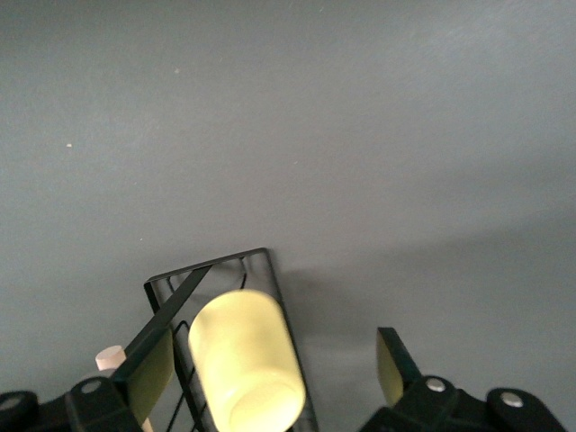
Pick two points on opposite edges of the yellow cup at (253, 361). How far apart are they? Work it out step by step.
Actual size: about 6.6 cm
Edge pixels: (200, 379), (293, 349)
Size in the image = sqrt((293 - 200)^2 + (379 - 349)^2) = 98 px
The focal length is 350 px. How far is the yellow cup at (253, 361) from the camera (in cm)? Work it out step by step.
Depth = focal length * actual size / size in the image = 350 * 6.6 / 98 = 23.6 cm
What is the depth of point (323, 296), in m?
0.356
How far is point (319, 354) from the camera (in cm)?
37.0
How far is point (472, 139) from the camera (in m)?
0.320
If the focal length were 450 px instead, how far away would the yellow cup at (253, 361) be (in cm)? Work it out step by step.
Depth = focal length * actual size / size in the image = 450 * 6.6 / 98 = 30.3 cm
